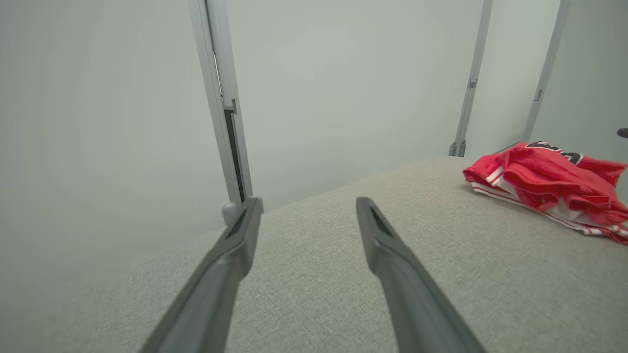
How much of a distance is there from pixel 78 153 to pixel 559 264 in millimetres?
765

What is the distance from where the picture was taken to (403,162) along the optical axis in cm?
100.0

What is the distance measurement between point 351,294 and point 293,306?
0.177 ft

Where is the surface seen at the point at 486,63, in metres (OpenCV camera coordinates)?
(0.738, -0.535, 1.003)

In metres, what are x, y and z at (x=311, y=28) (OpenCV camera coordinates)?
(-0.009, -0.405, 0.598)

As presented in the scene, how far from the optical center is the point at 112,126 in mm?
462

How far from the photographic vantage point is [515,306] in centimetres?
20.6

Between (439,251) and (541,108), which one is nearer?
(439,251)

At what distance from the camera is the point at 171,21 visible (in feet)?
1.488

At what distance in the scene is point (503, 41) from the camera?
100.2 cm

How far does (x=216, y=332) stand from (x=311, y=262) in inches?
8.39

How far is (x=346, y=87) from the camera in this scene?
0.720 m

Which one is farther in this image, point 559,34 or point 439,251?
point 559,34

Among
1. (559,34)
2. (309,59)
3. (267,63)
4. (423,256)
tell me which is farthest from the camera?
(559,34)

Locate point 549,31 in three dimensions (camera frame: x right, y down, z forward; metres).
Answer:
(1.092, -0.732, 1.043)

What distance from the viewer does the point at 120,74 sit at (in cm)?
44.0

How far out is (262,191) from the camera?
2.295ft

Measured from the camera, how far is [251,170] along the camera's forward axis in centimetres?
66.1

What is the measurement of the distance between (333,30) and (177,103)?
43.7 centimetres

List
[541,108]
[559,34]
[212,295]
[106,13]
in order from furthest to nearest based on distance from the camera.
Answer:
[541,108] > [559,34] > [106,13] > [212,295]

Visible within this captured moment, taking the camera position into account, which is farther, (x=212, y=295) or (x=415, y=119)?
(x=415, y=119)

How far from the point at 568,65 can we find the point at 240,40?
4.281 feet

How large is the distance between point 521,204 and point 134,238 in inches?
30.54
